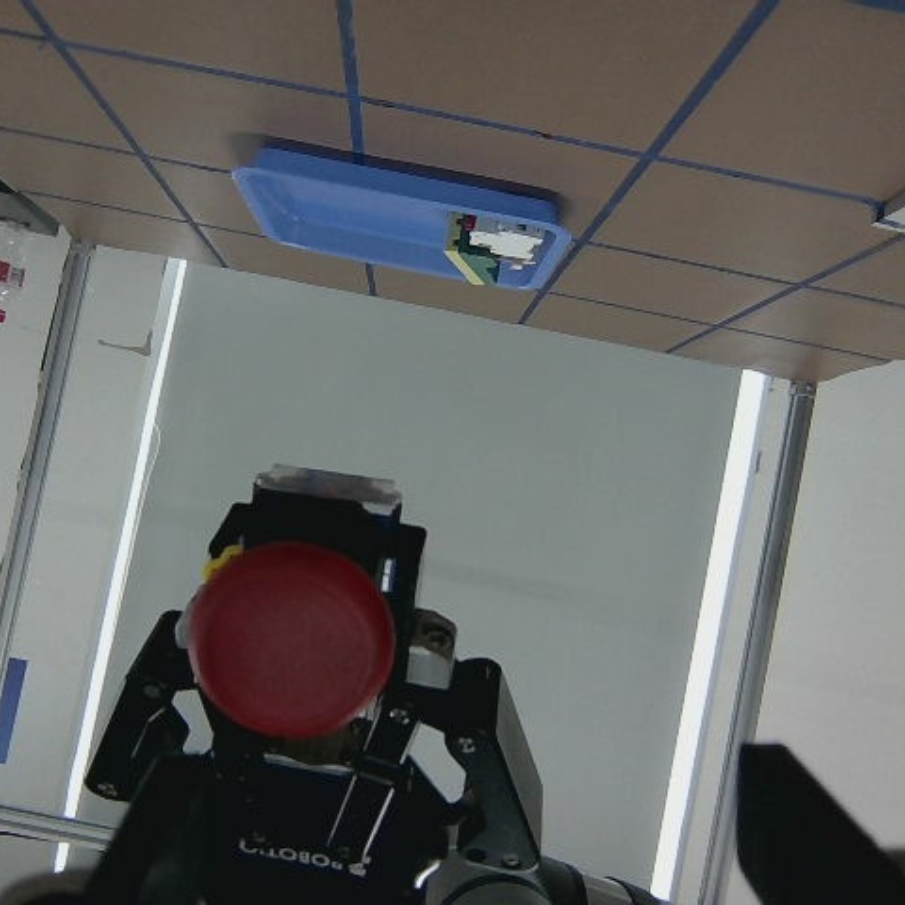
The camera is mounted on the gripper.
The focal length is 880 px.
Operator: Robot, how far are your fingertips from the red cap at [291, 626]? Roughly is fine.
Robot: 4 centimeters.
